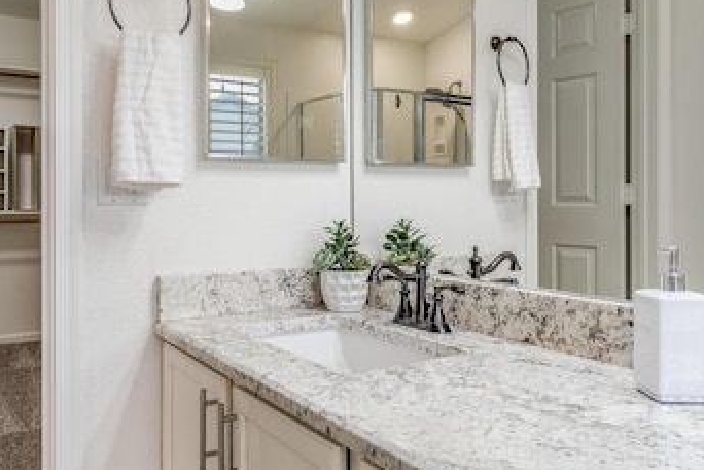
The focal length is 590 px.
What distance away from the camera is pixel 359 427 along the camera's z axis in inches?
32.4

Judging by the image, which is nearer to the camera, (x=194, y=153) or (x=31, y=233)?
(x=194, y=153)

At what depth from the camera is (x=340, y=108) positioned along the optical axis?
1750mm

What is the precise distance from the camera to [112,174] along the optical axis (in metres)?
1.34

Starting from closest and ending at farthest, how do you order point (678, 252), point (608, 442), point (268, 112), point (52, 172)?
point (608, 442), point (678, 252), point (52, 172), point (268, 112)

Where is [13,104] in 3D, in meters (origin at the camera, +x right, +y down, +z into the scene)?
(-2.69, -1.04, 4.39)

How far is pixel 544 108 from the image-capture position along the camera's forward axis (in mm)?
1344

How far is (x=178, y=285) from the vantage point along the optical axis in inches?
58.4

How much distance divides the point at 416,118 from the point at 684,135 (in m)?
0.78

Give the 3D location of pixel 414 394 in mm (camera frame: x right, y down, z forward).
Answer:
(95, 247, 963)

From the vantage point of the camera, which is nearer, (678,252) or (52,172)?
(678,252)

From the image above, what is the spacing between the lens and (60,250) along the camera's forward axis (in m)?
1.33

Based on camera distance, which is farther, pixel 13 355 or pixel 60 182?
pixel 13 355

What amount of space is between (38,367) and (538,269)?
3.69 meters

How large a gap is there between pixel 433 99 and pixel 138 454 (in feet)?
4.00

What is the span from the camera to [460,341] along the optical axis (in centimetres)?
133

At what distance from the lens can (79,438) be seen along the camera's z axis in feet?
4.60

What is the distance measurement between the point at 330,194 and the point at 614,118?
0.82 metres

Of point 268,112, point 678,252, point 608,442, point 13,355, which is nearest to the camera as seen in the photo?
point 608,442

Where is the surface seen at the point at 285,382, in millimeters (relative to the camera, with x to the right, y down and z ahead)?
(-115, 242, 1002)

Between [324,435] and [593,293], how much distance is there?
2.14ft

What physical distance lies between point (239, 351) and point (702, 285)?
843mm

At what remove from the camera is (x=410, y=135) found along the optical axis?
174cm
